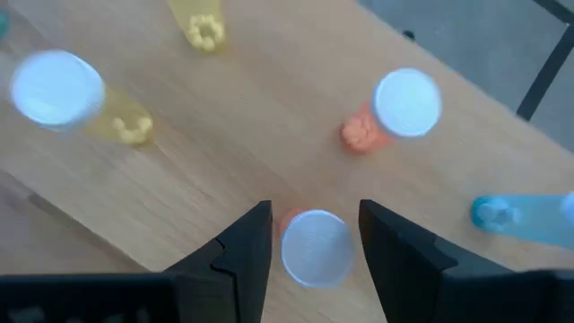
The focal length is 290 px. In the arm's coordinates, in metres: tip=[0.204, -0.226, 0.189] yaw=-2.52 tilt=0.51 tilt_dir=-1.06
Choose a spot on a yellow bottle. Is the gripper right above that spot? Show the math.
Yellow bottle: pixel (63, 97)
Where the gripper would land: (321, 211)
Error right in the picture ≈ -0.090 m
Error up in the picture ≈ 0.039 m
Picture right, in the arm's axes = (cos(yaw), sin(yaw)) = (cos(-2.52), sin(-2.52)) = (-0.813, -0.582)
Picture up, in the arm's axes = (-sin(yaw), cos(yaw)) = (0.582, -0.813)
Move = error right * picture right + error up * picture up = -0.090 * (-0.813, -0.582) + 0.039 * (0.582, -0.813) = (0.096, 0.021) m
Goal = tip + move = (0.204, -0.226) + (0.096, 0.021) = (0.300, -0.205) m
Length of the move = sqrt(0.096^2 + 0.021^2) = 0.098 m
Lined up (within 0.02 m)? 0.098 >= 0.02, so no
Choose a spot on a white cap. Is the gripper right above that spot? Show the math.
White cap: pixel (407, 103)
Where the gripper would land: (321, 211)
Error right in the picture ≈ 0.033 m
Error up in the picture ≈ 0.041 m
Picture right, in the arm's axes = (cos(yaw), sin(yaw)) = (cos(-2.52), sin(-2.52)) = (-0.813, -0.582)
Picture up, in the arm's axes = (-sin(yaw), cos(yaw)) = (0.582, -0.813)
Move = error right * picture right + error up * picture up = 0.033 * (-0.813, -0.582) + 0.041 * (0.582, -0.813) = (-0.003, -0.053) m
Goal = tip + move = (0.204, -0.226) + (-0.003, -0.053) = (0.201, -0.279) m
Length of the move = sqrt((-0.003)^2 + (-0.053)^2) = 0.053 m
Lined up (within 0.02 m)? 0.053 >= 0.02, so no
